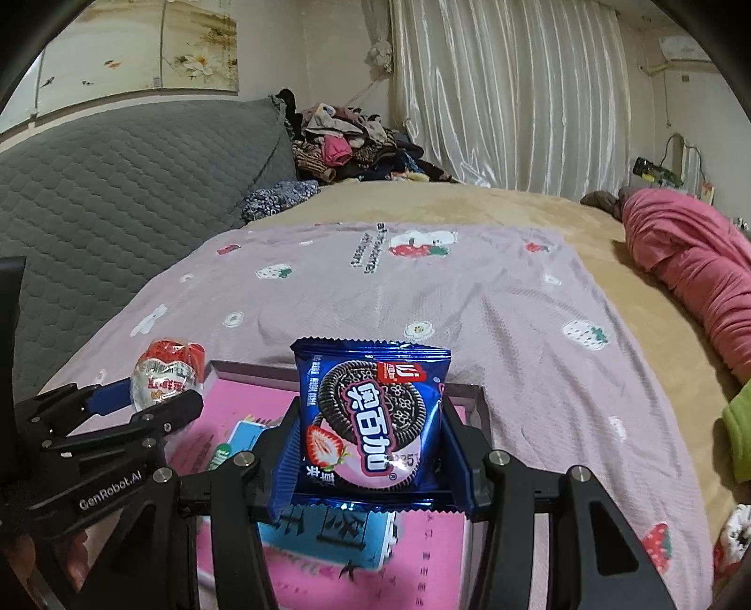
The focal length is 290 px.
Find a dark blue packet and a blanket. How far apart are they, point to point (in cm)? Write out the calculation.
Dark blue packet: pixel (369, 397), depth: about 10.3 cm
Blanket: pixel (528, 324), depth: about 34.0 cm
Offset across the image: about 20.7 cm
Depth offset = 34.0 - 10.3 = 23.7 cm
Distance = sqrt(offset across the image^2 + depth offset^2) = sqrt(20.7^2 + 23.7^2) = 31.5 cm
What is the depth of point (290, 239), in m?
0.66
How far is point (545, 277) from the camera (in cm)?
43.9
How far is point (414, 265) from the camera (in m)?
0.50
